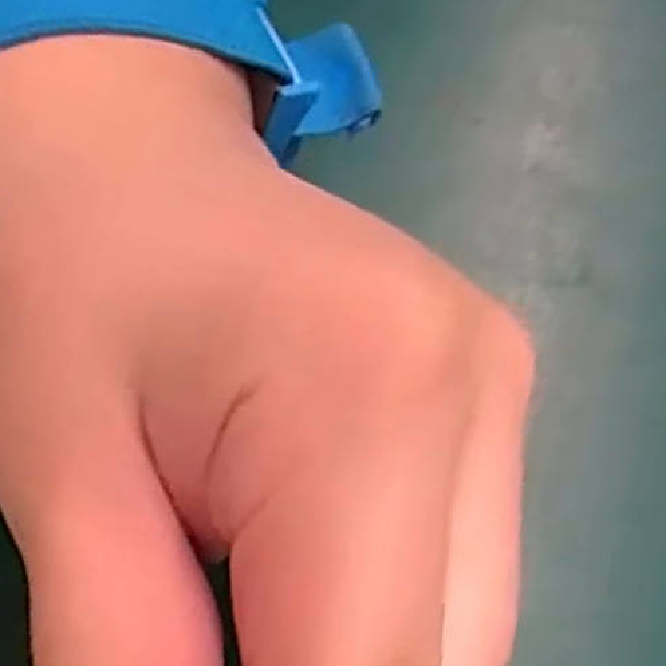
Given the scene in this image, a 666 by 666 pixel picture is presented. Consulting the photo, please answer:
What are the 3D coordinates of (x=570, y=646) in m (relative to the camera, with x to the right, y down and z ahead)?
(0.048, 0.063, 0.197)

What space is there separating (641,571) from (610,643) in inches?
0.66

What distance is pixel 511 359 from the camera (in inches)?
4.45

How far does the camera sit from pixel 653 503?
0.688 ft

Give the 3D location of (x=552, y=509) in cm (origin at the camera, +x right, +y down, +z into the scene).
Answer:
(4.6, 3.7, 20.8)

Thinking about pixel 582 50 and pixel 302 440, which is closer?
pixel 302 440

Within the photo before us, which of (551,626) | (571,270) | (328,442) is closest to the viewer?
(328,442)

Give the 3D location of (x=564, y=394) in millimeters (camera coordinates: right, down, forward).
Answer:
(50, 14, 216)

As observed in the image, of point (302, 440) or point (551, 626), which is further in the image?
point (551, 626)

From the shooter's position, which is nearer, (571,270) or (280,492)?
(280,492)

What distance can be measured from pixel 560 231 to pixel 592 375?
0.114 feet

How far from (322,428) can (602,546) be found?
0.130m

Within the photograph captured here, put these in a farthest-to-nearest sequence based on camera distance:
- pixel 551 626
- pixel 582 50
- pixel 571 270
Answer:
pixel 582 50, pixel 571 270, pixel 551 626

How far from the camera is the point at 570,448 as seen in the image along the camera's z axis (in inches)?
8.38

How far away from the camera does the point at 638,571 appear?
20.4 centimetres

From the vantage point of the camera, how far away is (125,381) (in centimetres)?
10.4

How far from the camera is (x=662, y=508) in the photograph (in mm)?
209

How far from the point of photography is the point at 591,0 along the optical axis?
25.8 centimetres

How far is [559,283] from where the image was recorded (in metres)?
0.225

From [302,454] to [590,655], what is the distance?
0.128 meters

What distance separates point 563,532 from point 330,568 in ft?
0.409

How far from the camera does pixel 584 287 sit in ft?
0.735
